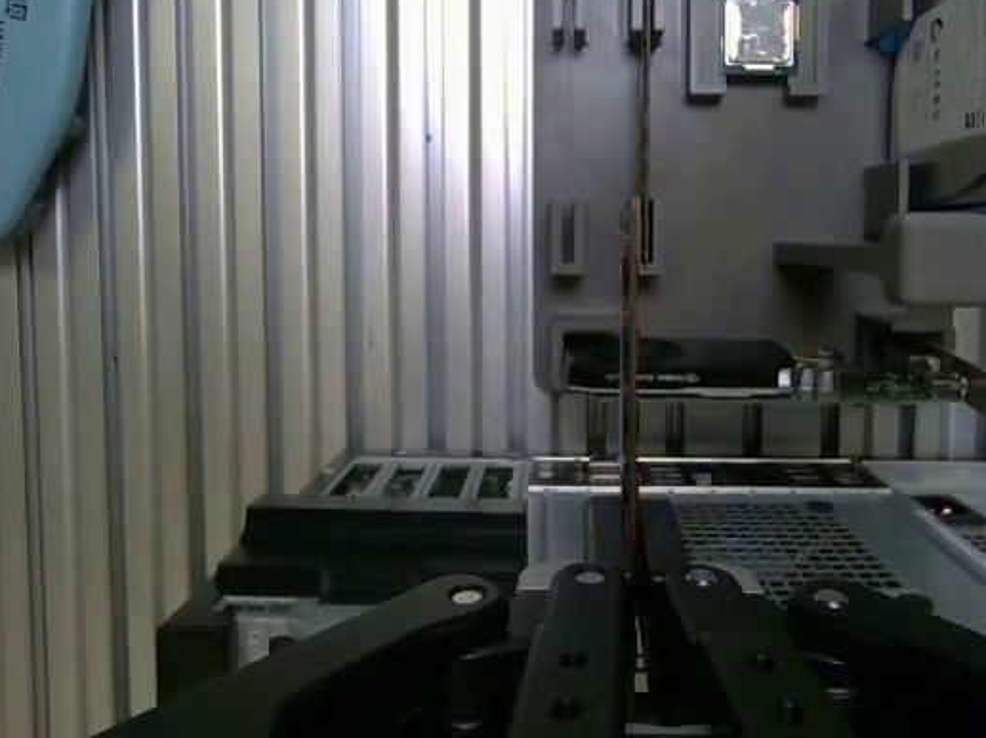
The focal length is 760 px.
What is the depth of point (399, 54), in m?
0.360
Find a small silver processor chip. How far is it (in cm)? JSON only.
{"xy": [758, 21], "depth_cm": 34.6}
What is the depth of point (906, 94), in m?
0.339
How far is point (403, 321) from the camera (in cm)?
36.7
